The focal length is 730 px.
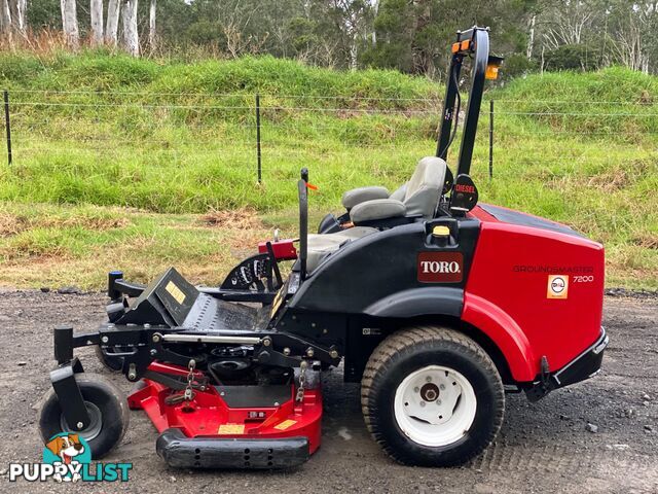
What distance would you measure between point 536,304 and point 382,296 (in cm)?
79

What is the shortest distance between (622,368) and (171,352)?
3.22 m

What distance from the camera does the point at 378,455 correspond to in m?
3.88

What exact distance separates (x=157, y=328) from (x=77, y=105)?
1164 centimetres

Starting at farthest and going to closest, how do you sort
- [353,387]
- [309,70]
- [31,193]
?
[309,70]
[31,193]
[353,387]

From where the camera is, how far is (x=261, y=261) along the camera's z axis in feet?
15.9

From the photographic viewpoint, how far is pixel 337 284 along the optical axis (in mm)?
3703

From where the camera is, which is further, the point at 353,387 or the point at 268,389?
the point at 353,387

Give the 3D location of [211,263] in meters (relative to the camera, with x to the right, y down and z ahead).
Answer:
(-1.24, 0.18, 7.70)

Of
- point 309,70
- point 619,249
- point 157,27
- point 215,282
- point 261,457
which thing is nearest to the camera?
point 261,457

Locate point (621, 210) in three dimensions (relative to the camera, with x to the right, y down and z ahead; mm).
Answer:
(3949, -493, 9883)

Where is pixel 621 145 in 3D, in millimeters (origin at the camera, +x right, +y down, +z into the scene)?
(5541, -1919, 13867)

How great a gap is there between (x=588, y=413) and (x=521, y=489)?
3.74 ft

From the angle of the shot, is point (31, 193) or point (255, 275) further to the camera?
point (31, 193)

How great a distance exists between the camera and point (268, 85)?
51.8 feet

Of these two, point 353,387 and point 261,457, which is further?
point 353,387

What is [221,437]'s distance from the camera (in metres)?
3.69

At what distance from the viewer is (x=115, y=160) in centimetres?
1188

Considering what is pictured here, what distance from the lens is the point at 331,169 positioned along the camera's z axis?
12070 mm

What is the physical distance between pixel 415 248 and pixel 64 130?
11735mm

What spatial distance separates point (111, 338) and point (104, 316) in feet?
7.82

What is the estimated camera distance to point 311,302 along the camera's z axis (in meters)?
3.73

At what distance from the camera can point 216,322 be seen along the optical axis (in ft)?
13.9
